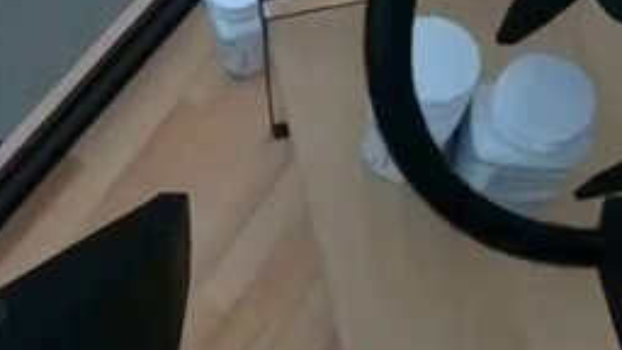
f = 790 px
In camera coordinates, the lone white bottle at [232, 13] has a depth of 495mm.
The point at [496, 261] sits 365mm from the camera.
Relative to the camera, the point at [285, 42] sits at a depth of 404mm.
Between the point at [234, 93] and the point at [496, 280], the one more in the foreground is the point at [496, 280].
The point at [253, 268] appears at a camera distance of 517mm.
